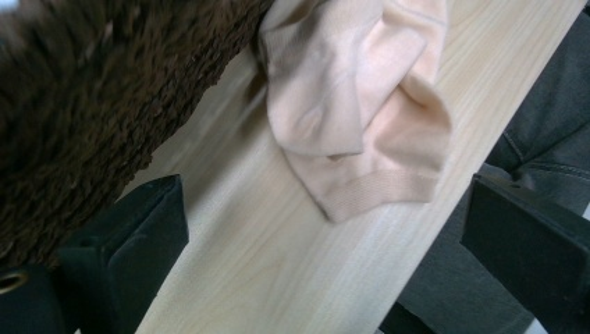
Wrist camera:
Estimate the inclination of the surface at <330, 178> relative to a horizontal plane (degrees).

approx. 6°

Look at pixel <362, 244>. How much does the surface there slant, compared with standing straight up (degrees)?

approx. 90°

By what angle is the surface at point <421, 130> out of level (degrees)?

approx. 50°

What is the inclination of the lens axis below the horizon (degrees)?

approx. 78°

